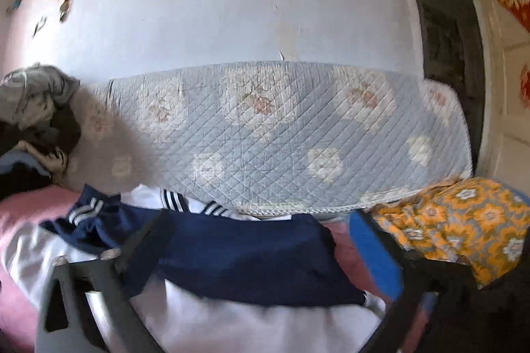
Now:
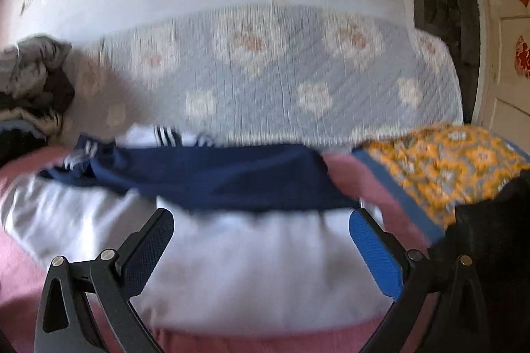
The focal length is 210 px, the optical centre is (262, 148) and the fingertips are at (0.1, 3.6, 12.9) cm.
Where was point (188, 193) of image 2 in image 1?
[196, 275]
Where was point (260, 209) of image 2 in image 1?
[267, 304]
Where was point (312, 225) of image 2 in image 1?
[318, 321]
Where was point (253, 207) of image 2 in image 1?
[261, 302]
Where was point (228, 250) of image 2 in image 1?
[237, 340]
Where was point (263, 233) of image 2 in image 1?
[270, 326]
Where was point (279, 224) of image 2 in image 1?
[286, 318]
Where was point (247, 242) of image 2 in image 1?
[255, 335]
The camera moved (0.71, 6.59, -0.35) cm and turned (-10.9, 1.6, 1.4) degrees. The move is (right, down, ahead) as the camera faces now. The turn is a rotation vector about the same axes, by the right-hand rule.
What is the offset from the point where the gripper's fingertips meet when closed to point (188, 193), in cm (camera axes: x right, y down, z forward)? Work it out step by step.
Match in image 1: (196, 275)
Lens distortion: too large to triangulate
Depth by eye ~ 26.6 cm
Right of the camera ~ -10.0 cm
Down from the camera ~ 6.1 cm
From the fingertips = (right, down, depth) - fingertips = (-10.0, 6.1, 26.6) - (0.1, 3.6, 12.9) = (-10.1, 2.5, 13.7) cm
Would the fingertips close on that exact spot? no
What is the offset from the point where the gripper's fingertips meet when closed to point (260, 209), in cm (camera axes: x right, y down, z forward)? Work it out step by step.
Match in image 1: (267, 304)
Lens distortion: too large to triangulate
Depth by eye ~ 22.1 cm
Right of the camera ~ -0.2 cm
Down from the camera ~ 6.7 cm
From the fingertips = (right, down, depth) - fingertips = (-0.2, 6.7, 22.1) - (0.1, 3.6, 12.9) = (-0.3, 3.1, 9.2) cm
Would the fingertips close on that exact spot? no
